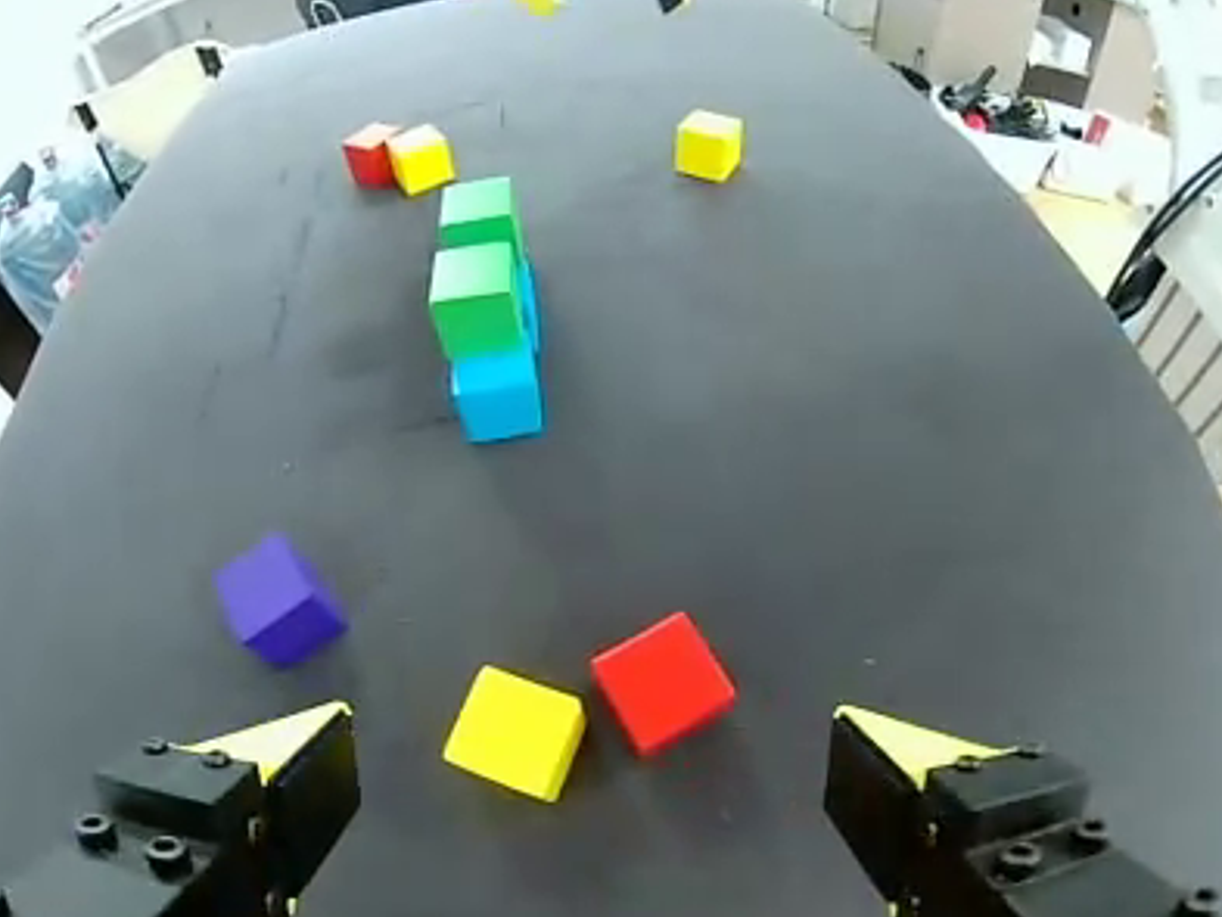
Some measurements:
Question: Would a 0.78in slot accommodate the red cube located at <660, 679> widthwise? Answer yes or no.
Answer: no

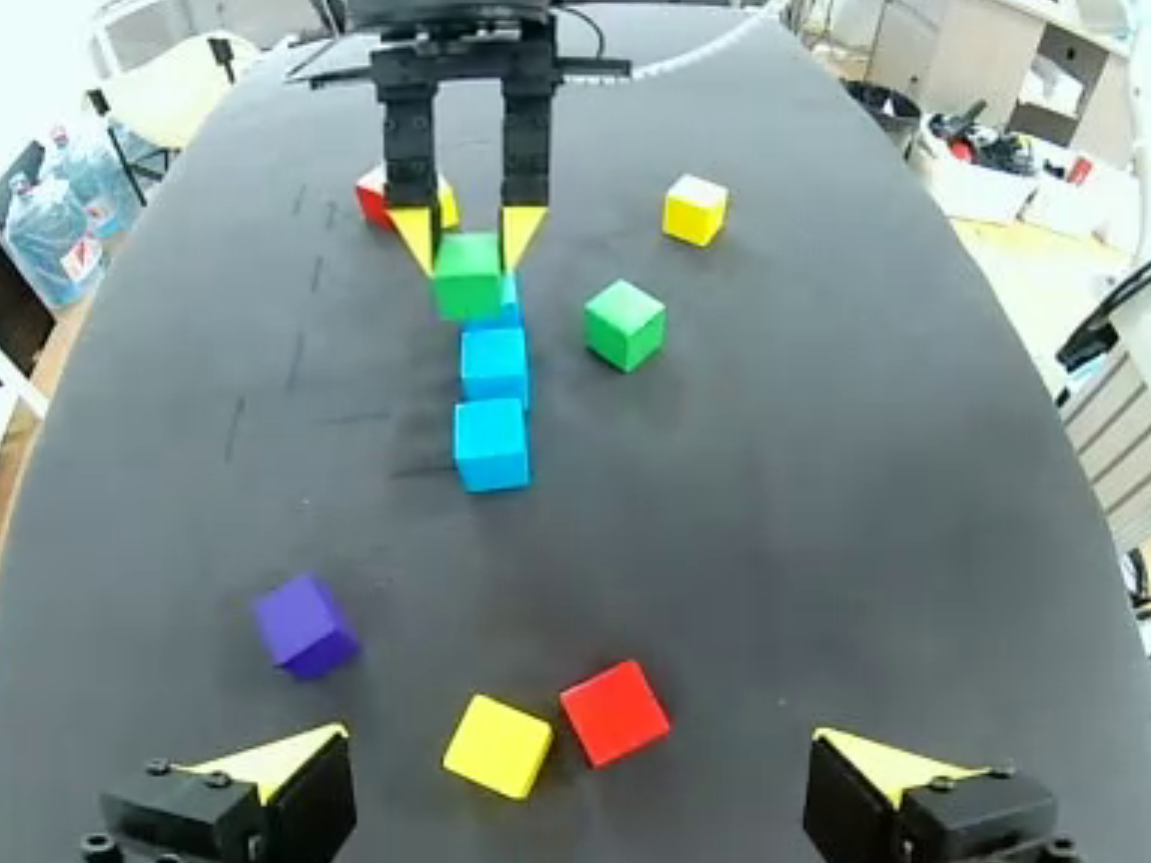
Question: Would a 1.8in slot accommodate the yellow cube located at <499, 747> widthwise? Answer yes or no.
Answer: yes

